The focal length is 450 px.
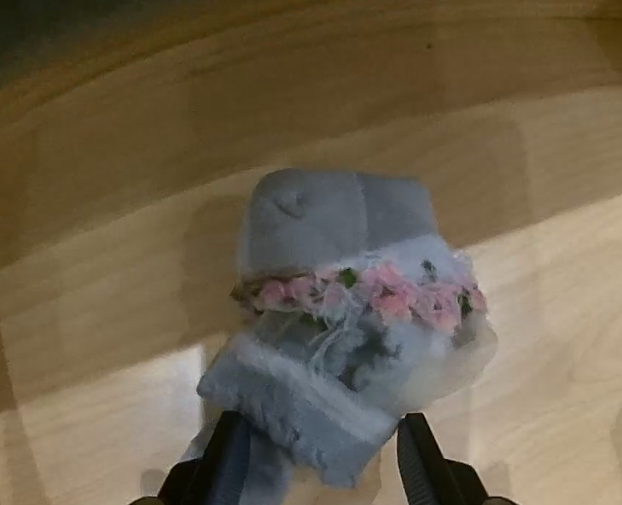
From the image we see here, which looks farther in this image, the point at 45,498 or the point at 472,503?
the point at 45,498

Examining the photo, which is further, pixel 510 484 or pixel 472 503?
pixel 510 484

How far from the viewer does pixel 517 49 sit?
198 millimetres

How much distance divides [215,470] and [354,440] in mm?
39

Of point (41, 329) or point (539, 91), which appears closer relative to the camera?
point (41, 329)

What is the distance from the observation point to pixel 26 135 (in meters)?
0.17

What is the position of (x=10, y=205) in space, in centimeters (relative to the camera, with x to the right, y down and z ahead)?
(-13.0, -2.4, 16.2)

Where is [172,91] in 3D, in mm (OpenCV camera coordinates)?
(-60, -72, 181)

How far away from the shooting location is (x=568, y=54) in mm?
202

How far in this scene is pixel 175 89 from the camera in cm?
18.2

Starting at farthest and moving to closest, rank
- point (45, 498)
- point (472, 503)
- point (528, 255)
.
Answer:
point (528, 255)
point (45, 498)
point (472, 503)

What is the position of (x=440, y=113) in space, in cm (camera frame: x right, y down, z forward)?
(5.6, -6.2, 18.4)

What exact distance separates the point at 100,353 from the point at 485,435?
5.94 inches

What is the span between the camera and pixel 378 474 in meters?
0.15

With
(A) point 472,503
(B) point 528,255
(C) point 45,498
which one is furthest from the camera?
(B) point 528,255

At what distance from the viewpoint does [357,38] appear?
0.629 feet

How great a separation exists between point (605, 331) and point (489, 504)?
0.14m

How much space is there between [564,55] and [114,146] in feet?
0.76

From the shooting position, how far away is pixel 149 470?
0.14 metres

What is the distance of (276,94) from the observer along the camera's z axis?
0.18 meters

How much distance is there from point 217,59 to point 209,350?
0.12 metres

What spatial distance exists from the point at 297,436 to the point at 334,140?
11.8 cm

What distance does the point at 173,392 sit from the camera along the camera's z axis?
0.15m
